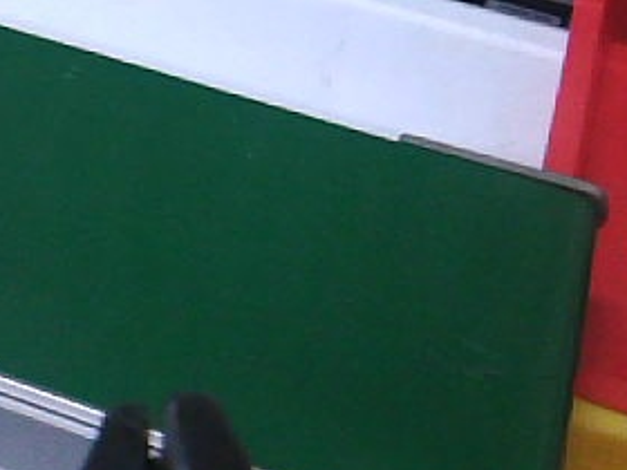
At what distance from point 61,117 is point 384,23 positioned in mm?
215

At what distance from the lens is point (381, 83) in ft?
1.803

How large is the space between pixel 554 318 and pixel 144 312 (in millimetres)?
140

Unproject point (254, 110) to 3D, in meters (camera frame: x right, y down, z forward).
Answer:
(-0.023, -0.049, 0.433)

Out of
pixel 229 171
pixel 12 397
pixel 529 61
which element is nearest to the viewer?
pixel 12 397

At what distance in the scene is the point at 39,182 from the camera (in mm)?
398

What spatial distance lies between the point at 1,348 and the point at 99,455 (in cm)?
26.8

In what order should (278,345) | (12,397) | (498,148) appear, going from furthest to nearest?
(498,148) → (278,345) → (12,397)

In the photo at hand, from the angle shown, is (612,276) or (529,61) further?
(529,61)

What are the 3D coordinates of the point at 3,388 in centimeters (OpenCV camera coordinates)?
(-9.9, 5.0, 34.8)

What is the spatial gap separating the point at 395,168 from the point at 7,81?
155mm

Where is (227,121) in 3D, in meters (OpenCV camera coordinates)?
(-0.033, -0.044, 0.428)

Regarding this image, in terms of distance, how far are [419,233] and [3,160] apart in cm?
15.6

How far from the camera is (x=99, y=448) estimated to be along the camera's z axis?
0.102 m

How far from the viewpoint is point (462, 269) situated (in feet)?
1.321

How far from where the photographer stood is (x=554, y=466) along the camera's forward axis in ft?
1.200

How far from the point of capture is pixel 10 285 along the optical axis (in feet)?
1.214

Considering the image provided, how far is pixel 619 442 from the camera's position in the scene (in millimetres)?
421

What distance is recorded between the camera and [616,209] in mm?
521

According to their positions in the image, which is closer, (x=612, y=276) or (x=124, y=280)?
(x=124, y=280)

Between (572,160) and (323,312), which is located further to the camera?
(572,160)

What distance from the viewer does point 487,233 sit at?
414 millimetres

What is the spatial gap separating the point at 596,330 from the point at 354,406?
15.5 cm
